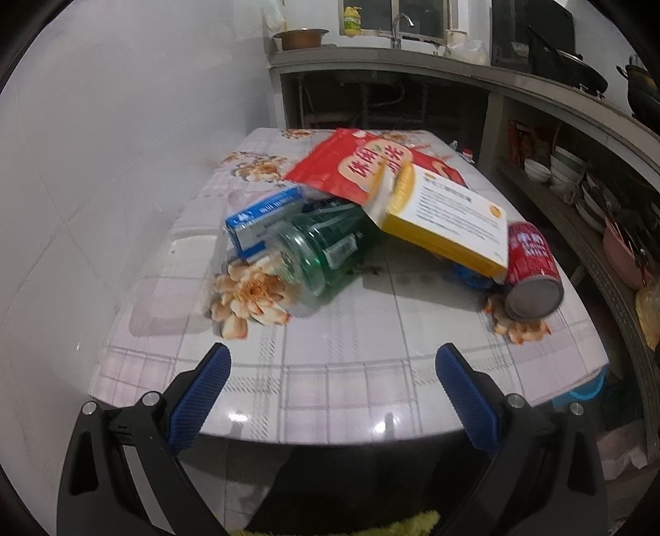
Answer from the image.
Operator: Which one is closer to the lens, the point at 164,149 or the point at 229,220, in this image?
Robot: The point at 229,220, I think.
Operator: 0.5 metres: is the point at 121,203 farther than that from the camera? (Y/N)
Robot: N
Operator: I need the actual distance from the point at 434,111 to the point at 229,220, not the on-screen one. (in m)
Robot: Somewhere around 1.456 metres.
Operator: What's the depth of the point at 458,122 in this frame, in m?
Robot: I'd say 1.188 metres.
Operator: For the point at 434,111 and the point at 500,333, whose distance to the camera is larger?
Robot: That's the point at 434,111.
